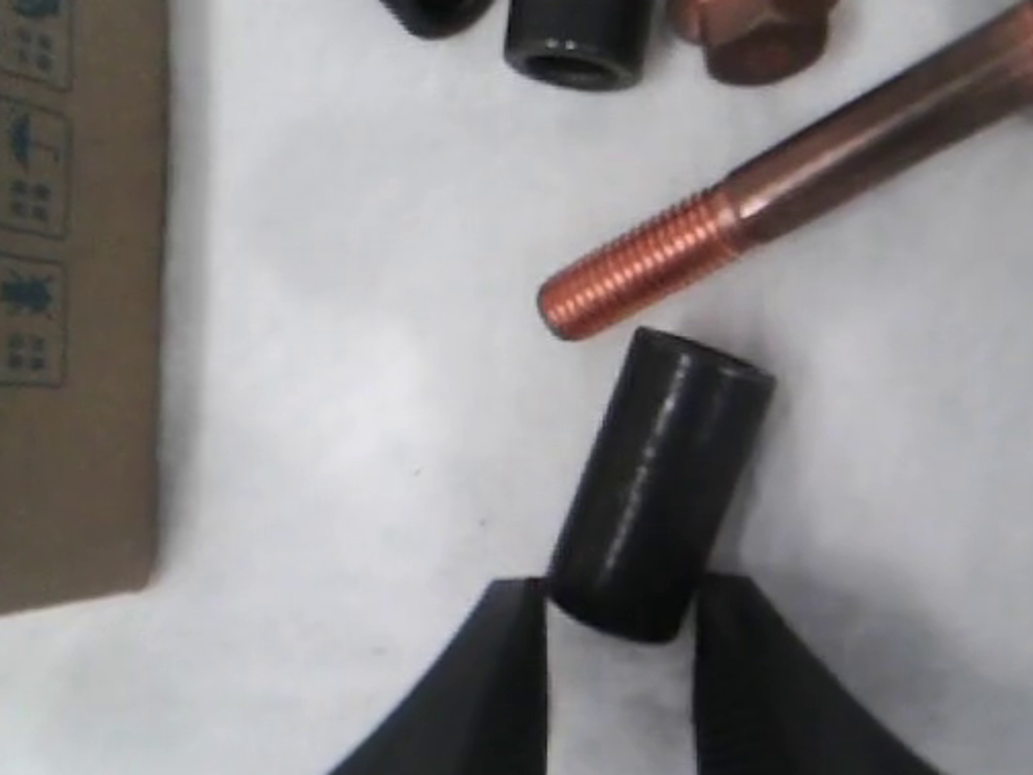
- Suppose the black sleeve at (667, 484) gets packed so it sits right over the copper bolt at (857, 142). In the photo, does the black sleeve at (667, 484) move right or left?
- Right.
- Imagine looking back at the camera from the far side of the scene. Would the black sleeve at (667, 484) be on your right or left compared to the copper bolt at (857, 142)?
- Right.
